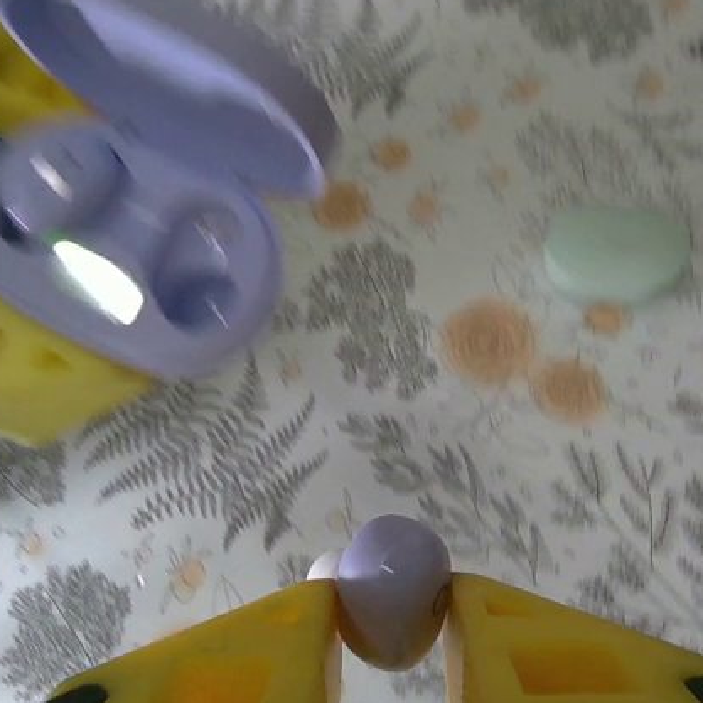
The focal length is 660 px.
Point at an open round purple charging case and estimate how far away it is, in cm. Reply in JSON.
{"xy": [118, 250], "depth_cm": 11.7}
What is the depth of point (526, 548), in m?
0.269
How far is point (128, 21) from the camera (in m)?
0.092
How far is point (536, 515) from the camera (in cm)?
27.3
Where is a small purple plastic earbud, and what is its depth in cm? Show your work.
Location: (395, 602)
Endpoints: (378, 667), (403, 515)
Apparent span = sqrt((403 - 378)**2 + (667 - 515)**2) = 154 px
Actual span ~ 2.1 cm
Distance from the camera = focal length * actual span / apparent span = 660 * 2.1 / 154 = 9.0 cm
